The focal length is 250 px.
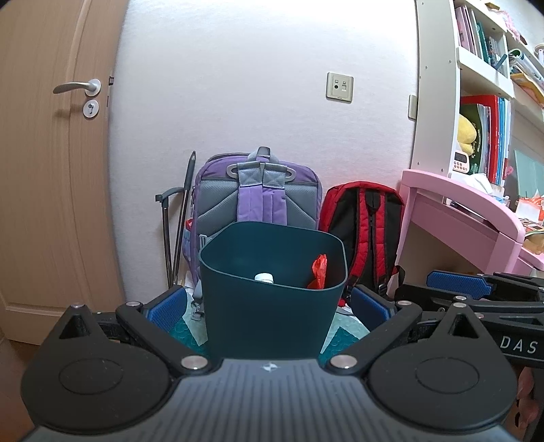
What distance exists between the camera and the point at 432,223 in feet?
2.12

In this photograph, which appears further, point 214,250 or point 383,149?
point 383,149

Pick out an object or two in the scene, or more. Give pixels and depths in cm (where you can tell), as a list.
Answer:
- white bottle cap (264, 277)
- dark teal bin (272, 292): 32.2 cm
- teal mat (343, 333): 63.2 cm
- wooden door (51, 153)
- red wrapper (319, 270)
- purple backpack (258, 197): 56.4 cm

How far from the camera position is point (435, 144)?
2.058 feet

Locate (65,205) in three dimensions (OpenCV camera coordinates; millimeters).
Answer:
(-642, -67, 615)

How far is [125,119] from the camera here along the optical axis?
26.44 inches

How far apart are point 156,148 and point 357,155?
63.8cm

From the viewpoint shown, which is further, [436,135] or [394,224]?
[394,224]

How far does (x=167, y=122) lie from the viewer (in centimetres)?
69.5

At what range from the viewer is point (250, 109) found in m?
0.70

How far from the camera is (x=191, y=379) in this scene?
0.168ft

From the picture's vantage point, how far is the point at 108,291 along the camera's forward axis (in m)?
0.76

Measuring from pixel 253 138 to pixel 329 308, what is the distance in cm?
56.7

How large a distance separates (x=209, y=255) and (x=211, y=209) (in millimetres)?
185

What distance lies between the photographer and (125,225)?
0.80m

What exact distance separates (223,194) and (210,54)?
45.9 centimetres

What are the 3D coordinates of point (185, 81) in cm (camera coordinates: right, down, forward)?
(-25.5, -44.1, 65.5)

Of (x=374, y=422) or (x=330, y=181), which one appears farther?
(x=330, y=181)
